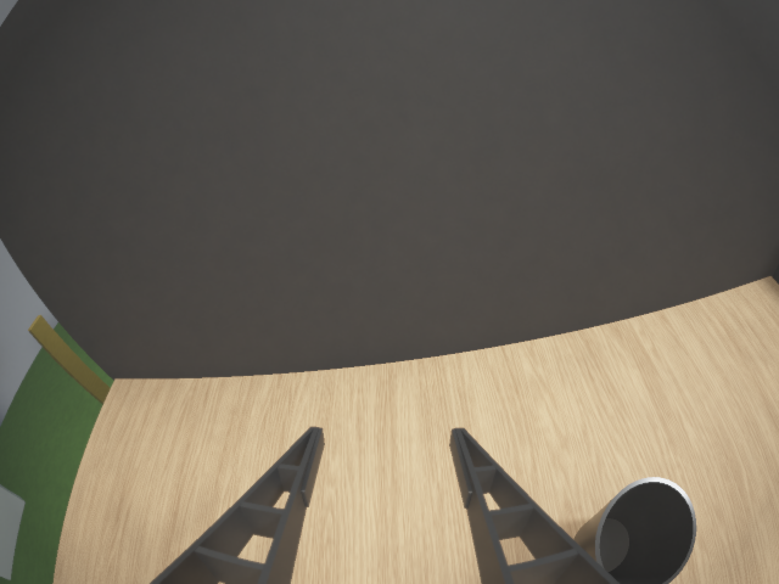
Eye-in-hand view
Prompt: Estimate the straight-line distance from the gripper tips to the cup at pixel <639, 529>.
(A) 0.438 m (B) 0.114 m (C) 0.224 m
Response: C

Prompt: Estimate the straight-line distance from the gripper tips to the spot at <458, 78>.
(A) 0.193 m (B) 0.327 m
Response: A

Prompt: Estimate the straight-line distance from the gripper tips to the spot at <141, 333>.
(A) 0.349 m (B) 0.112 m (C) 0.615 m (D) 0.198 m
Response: A

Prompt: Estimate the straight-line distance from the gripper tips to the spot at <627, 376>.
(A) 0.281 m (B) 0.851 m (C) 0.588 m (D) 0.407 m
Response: A

